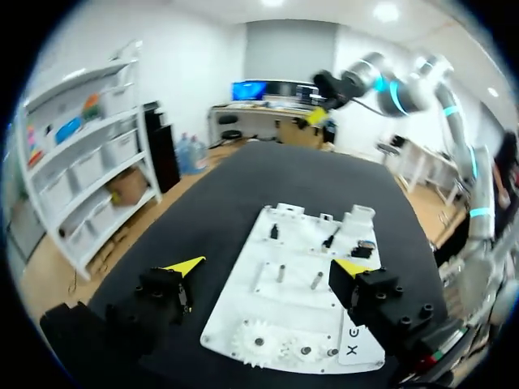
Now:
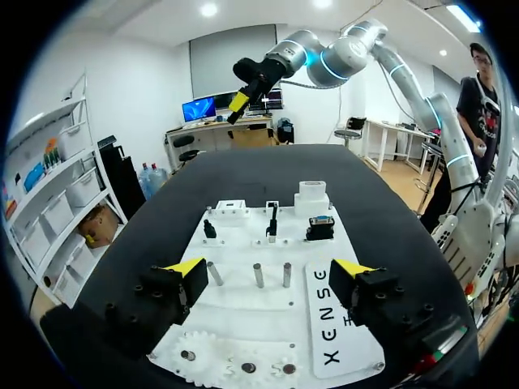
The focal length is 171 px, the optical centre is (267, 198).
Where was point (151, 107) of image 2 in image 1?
[199, 80]
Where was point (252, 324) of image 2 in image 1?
[302, 317]
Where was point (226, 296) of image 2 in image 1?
[284, 292]
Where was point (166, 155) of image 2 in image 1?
[207, 129]
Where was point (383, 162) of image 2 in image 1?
[415, 185]
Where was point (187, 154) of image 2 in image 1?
[229, 133]
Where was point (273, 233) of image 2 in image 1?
[328, 246]
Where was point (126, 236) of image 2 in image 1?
[177, 215]
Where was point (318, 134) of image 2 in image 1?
[359, 141]
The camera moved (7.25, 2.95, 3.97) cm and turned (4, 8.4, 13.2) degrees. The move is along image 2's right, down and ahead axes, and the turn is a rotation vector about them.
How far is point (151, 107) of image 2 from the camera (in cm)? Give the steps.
In image 1: (199, 80)
Lens distortion: too large to triangulate
Estimated depth ≈ 175.4 cm
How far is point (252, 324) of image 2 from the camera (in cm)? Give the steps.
In image 1: (302, 317)
Lens distortion: too large to triangulate
Estimated depth ≈ 14.3 cm
